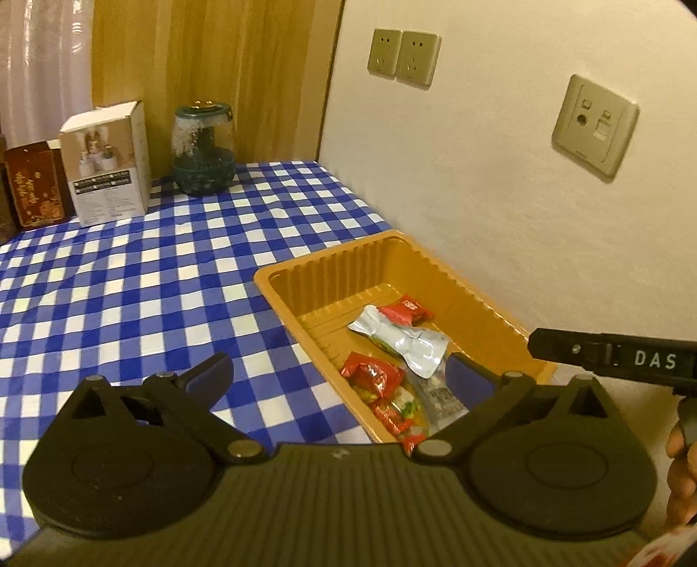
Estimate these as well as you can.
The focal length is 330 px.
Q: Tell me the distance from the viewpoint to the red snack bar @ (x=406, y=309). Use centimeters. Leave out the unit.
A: 36.8
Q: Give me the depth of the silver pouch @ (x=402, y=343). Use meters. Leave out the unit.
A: 0.325
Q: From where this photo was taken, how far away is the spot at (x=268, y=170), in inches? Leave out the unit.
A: 26.4
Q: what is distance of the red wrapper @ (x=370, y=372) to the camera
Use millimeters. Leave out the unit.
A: 287
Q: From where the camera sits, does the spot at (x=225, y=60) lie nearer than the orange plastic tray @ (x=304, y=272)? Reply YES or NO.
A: NO
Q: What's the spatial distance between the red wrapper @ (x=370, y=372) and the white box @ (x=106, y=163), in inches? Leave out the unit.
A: 19.3
